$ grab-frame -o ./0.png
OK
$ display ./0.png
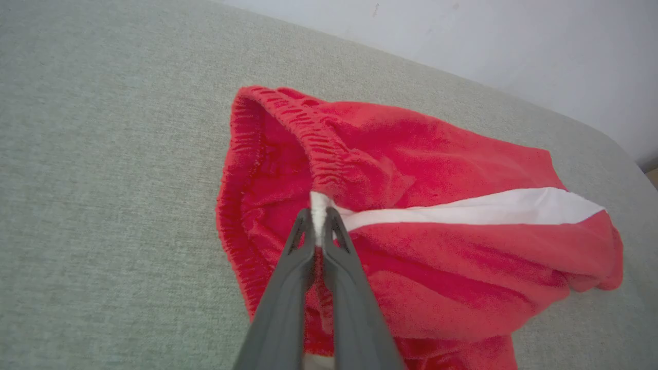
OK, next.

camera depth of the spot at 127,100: 0.16m
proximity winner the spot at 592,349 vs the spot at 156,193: the spot at 156,193
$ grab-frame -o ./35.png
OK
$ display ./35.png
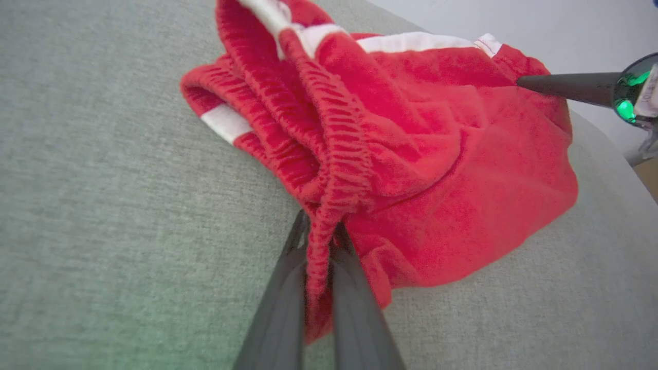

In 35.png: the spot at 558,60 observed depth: 0.52m
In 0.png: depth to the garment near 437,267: 0.14m
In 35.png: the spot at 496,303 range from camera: 0.13m
